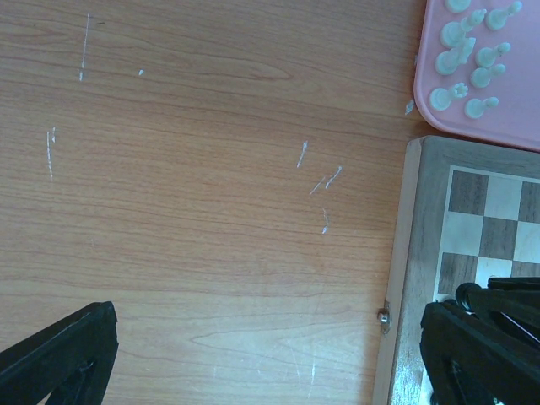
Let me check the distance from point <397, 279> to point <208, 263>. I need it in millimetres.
The distance is about 142 millimeters.

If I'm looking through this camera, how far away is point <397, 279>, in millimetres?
Roughly 249 millimeters.

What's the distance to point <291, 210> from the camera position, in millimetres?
The depth is 249 millimeters.

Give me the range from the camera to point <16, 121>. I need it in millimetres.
Approximately 221 millimeters.

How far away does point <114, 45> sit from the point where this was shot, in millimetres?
Maybe 229 millimeters.

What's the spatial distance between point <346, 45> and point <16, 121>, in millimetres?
It comes to 243 millimeters.

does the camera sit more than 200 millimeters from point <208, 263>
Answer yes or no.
yes

